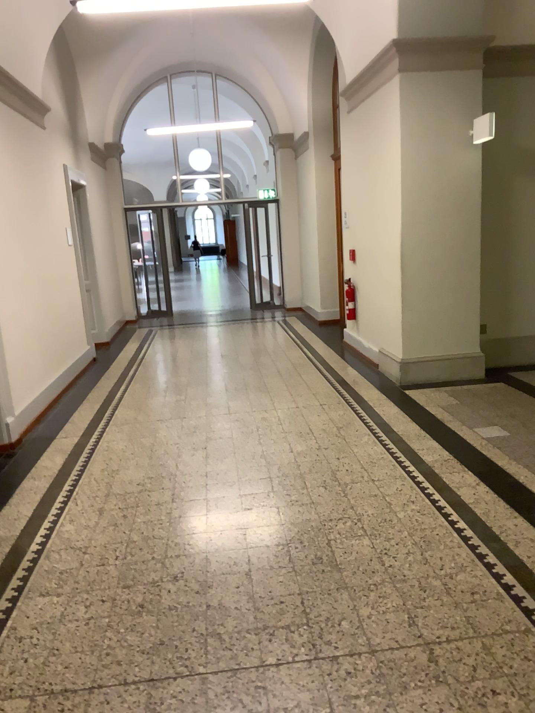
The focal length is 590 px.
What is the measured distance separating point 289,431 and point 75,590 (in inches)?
85.7

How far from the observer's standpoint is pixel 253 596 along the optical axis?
2.51m

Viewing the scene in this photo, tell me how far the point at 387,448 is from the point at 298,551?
1.43 metres

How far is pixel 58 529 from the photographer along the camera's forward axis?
10.5ft

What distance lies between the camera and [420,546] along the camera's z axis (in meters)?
2.80

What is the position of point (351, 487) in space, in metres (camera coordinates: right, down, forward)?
(0.49, 0.79, 3.48)

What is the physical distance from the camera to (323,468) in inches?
149

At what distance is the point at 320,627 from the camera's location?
7.50 ft

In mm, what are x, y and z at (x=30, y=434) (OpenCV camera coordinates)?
(-1995, 672, 4949)

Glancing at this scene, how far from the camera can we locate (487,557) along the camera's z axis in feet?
8.72

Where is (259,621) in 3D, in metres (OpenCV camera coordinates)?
(-0.04, 1.06, 2.34)

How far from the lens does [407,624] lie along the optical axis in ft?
7.43

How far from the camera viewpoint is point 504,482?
11.2 feet

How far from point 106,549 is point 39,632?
2.03ft

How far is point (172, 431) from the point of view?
465 centimetres

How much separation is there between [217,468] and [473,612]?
6.48ft

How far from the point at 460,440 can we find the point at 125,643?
2.69 metres
